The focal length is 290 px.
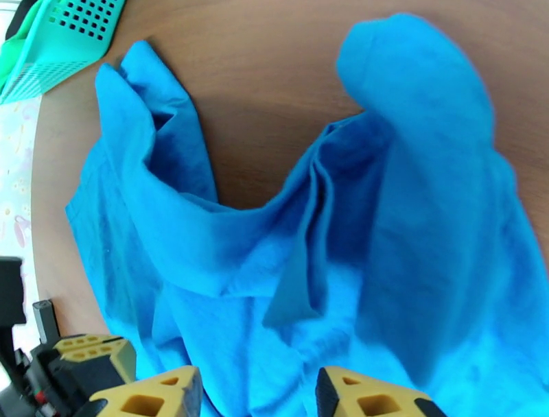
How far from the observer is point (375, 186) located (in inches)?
4.79

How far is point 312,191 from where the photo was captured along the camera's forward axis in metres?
0.123

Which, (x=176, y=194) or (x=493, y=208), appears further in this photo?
(x=176, y=194)

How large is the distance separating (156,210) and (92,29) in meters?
0.216

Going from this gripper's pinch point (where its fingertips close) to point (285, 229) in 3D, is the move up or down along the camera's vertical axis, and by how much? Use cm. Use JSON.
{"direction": "up", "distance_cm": 4.9}

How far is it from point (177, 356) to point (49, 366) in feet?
0.324

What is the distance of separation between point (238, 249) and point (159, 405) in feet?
0.270

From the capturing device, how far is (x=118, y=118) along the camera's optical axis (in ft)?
0.582

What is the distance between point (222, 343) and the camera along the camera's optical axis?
0.533 feet

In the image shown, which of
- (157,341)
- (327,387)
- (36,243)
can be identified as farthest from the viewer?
(36,243)

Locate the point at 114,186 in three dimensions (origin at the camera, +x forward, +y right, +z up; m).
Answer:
(0.213, -0.125, 0.035)

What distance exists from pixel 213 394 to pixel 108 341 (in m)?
0.089

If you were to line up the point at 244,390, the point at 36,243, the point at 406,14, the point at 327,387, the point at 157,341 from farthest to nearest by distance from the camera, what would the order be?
the point at 36,243 > the point at 157,341 > the point at 244,390 > the point at 406,14 > the point at 327,387

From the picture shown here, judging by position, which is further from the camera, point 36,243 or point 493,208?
point 36,243

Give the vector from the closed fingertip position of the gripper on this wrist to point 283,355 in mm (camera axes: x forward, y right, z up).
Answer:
(67, 7, -25)

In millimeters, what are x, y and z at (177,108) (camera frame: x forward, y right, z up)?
(163, -56, 75)

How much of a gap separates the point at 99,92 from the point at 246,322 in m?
0.217

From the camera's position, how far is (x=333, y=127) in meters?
0.126

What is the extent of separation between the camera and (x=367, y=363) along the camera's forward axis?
128 mm

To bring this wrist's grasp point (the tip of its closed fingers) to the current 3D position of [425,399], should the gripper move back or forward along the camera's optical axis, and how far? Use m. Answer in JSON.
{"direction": "back", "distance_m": 0.030}

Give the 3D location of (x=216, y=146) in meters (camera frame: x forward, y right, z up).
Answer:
(0.168, -0.030, 0.049)

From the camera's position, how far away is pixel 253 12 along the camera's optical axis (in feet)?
0.475

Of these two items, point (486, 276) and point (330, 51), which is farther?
point (330, 51)

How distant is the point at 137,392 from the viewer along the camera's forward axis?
65 mm

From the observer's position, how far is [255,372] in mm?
168

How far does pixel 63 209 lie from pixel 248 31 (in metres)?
0.293

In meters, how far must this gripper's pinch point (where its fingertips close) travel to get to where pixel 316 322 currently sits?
0.057
